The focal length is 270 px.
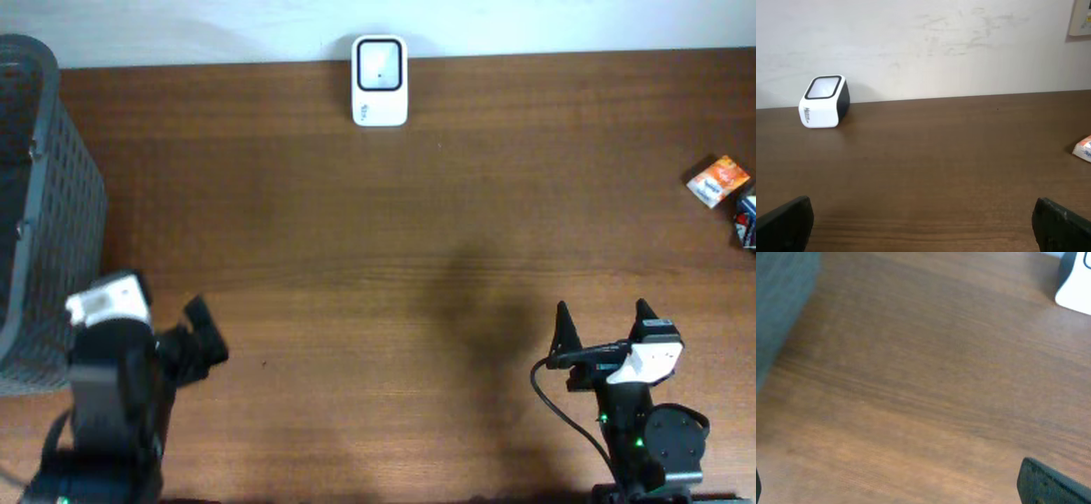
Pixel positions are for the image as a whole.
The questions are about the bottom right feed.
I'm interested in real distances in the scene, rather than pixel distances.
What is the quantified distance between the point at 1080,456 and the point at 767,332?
43.0 cm

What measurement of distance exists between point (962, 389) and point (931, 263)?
256 millimetres

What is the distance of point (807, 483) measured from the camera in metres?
0.287

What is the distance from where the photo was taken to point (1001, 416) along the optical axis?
1.257 feet

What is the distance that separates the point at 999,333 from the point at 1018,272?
0.538 ft

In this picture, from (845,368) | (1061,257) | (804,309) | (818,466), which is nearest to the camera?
(818,466)

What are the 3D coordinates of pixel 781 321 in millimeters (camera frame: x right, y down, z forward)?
(-176, -70, 309)

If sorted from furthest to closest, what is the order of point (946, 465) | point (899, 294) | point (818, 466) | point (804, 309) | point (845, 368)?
1. point (899, 294)
2. point (804, 309)
3. point (845, 368)
4. point (946, 465)
5. point (818, 466)

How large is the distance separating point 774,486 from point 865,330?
244mm

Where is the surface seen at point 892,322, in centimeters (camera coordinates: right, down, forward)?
(-4.9, -8.7, 41.7)

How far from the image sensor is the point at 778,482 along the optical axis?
0.280 metres

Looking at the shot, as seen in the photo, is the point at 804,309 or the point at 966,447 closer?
the point at 966,447

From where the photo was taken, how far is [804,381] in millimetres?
340

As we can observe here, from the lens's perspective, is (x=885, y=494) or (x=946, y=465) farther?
(x=946, y=465)

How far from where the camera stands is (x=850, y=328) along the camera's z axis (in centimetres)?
39.4

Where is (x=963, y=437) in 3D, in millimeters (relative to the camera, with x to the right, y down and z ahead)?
(52, 78, 356)

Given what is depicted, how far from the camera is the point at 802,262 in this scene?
31.5 centimetres

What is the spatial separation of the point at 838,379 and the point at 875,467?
12.8cm

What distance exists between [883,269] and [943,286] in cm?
11.1

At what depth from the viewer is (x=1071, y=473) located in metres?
0.367

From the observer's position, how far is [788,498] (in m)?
0.276

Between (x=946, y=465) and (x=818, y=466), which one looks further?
(x=946, y=465)

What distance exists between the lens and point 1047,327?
482 mm
